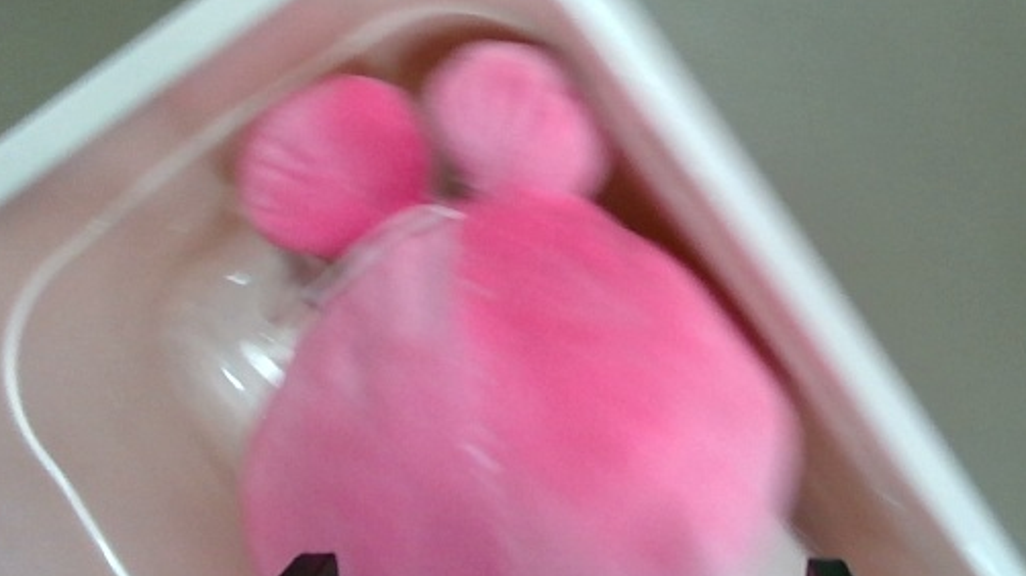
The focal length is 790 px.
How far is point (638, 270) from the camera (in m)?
0.213
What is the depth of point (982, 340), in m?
0.373
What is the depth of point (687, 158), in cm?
21.7
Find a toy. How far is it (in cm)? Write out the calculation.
Pixel: (534, 440)
Edges: (245, 530), (657, 246)
Span in pixels = √((657 - 245)² + (530 - 246)²) = 500 px
Physical span ≈ 13.3 cm
Depth = focal length · physical span / span in pixels = 790 · 13.3 / 500 = 21.0 cm
